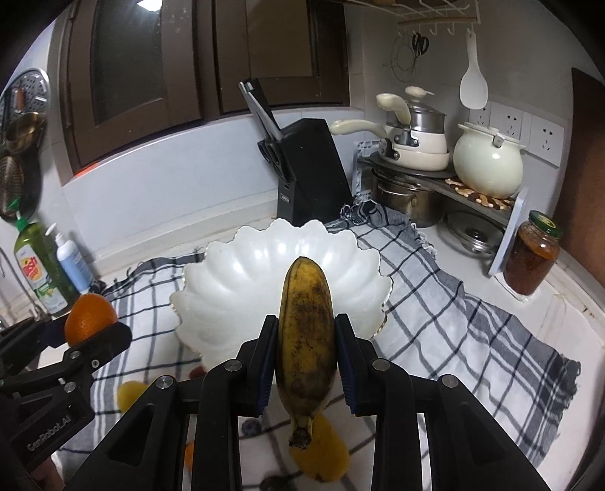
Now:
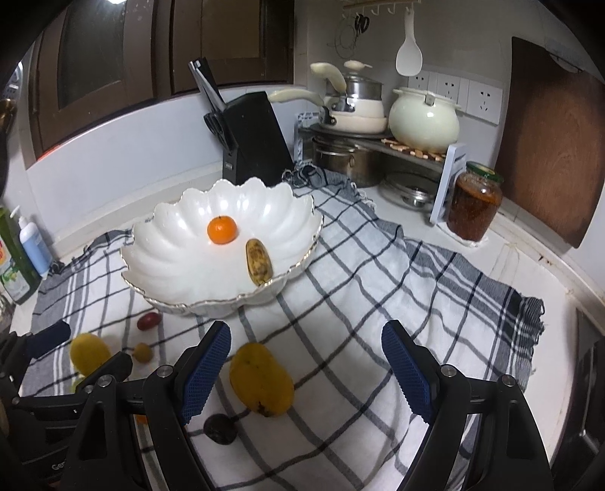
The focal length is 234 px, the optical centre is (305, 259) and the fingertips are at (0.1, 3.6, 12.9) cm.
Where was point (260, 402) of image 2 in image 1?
[318, 473]
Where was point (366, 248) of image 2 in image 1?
[427, 307]
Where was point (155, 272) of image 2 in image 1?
[208, 321]
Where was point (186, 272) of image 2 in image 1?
[242, 323]
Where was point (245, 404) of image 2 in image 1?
[299, 466]
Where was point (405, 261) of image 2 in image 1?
[464, 325]
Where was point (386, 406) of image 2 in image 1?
[426, 474]
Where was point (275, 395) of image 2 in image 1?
[331, 462]
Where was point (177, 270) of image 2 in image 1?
[231, 318]
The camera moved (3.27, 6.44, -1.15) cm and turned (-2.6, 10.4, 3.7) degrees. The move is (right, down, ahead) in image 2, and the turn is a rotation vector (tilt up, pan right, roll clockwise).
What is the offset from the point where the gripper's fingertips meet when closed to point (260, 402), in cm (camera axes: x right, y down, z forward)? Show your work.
Match in image 1: (318, 473)
Lens distortion: too large to triangulate
Depth ≈ 15.8 cm
Right of the camera ≈ -3.6 cm
Down from the camera ≈ 11.3 cm
Offset = (right, down, depth) − fingertips = (-3.6, 11.3, 15.8) − (0.1, 3.6, 12.9) = (-3.7, 7.7, 2.9) cm
Between the fingers? no
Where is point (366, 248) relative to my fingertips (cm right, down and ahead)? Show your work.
Match in image 1: (427, 307)
Lens distortion: too large to triangulate
Depth ≈ 35.7 cm
Right of the camera ≈ 9.5 cm
Down from the camera ≈ -1.7 cm
Offset = (right, down, depth) − fingertips = (9.5, -1.7, 35.7) − (0.1, 3.6, 12.9) = (9.4, -5.3, 22.8) cm
Between the fingers? no
